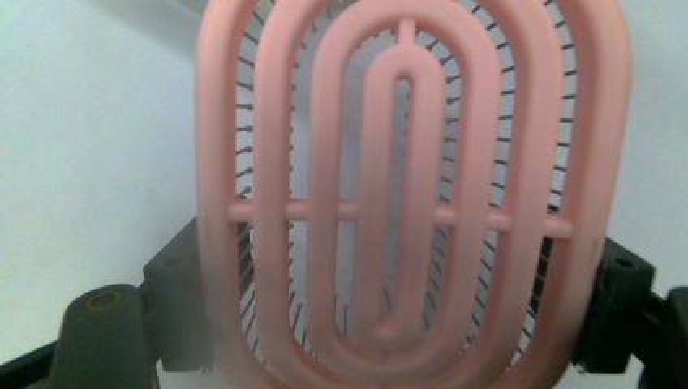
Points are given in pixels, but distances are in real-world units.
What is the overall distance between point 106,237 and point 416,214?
0.129m

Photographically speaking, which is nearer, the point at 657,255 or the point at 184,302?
the point at 184,302

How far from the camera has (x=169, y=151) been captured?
0.444ft

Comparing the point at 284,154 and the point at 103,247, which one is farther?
the point at 103,247

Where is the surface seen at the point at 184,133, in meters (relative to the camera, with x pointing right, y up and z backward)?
(-0.061, 0.024, -0.135)

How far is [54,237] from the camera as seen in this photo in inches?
5.40

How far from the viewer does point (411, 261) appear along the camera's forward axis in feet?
0.213

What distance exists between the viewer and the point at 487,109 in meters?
0.061

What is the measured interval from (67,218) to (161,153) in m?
0.046

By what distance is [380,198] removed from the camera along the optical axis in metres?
0.063

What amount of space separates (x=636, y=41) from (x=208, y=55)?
0.486ft

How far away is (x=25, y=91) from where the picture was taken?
0.456ft

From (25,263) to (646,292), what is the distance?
196 mm

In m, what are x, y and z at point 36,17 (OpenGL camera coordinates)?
(-0.122, 0.071, -0.139)

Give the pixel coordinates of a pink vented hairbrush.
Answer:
(406, 185)

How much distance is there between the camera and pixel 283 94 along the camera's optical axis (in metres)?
0.063

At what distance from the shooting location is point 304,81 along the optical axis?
11.9 cm

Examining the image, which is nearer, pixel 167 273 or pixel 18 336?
pixel 167 273
